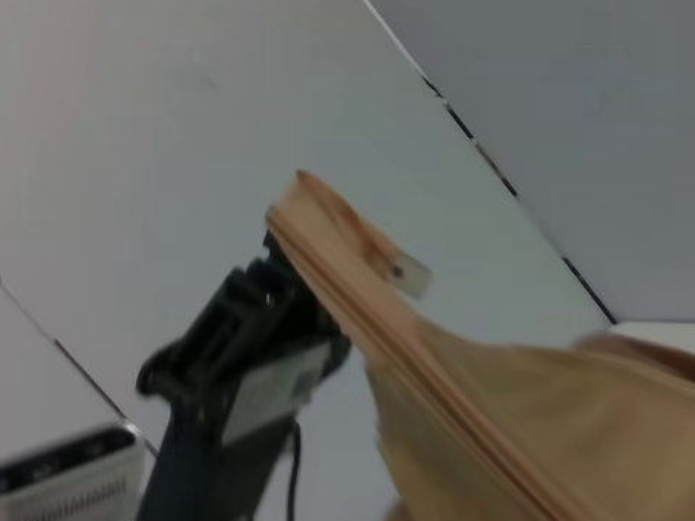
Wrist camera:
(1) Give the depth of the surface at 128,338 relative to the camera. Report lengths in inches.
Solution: It's roughly 30.7in from the lens.
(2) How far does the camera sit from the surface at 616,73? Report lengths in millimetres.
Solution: The surface at 616,73 sits about 636mm away.
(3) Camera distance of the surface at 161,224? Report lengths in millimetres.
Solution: Approximately 789mm.
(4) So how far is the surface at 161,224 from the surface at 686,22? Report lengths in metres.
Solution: It comes to 0.462m.
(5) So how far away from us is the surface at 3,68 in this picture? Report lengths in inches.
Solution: Depth: 29.9in.
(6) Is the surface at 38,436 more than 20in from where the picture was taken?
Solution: Yes
